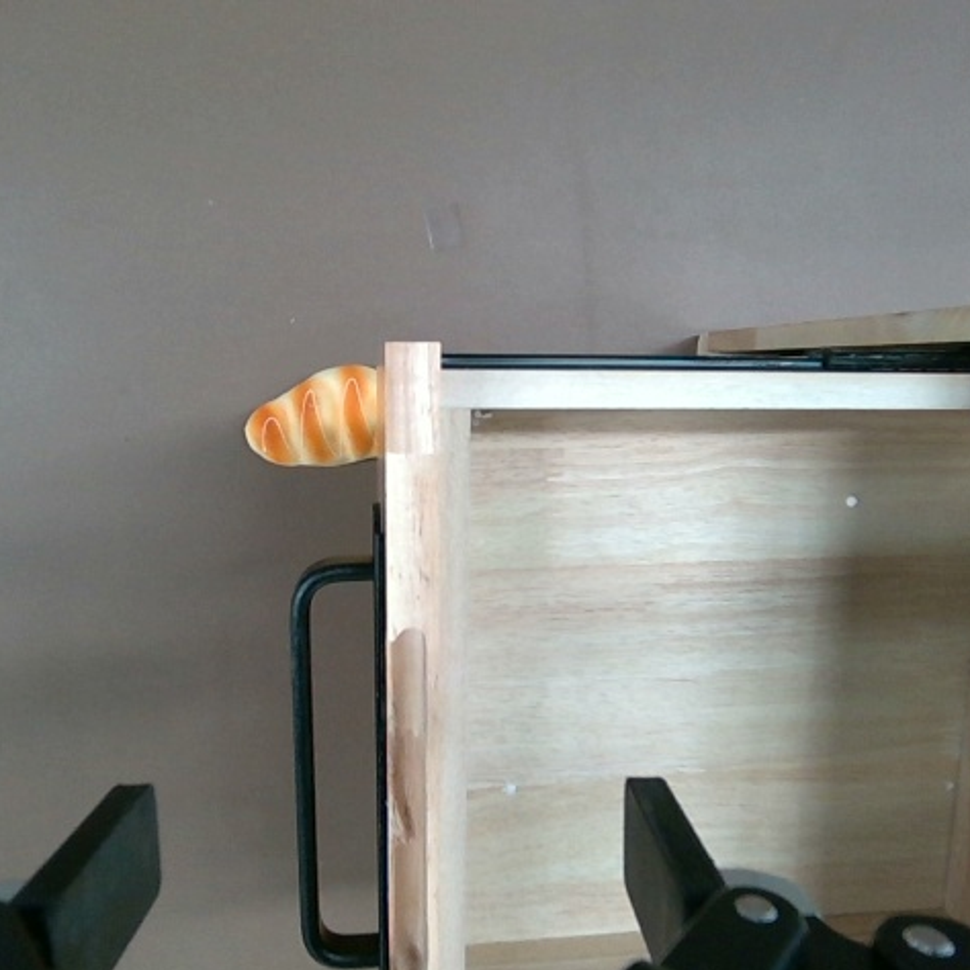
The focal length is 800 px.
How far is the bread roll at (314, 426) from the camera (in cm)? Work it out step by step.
True size ~ 5.9 cm
Edges: (314, 375), (314, 467)
Size in pixels = 467 - 375 = 92 px
Distance from the camera = focal length * true size / size in pixels = 800 * 5.9 / 92 = 51.3 cm
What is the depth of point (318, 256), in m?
0.520
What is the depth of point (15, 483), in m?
0.521
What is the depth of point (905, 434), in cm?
36.1
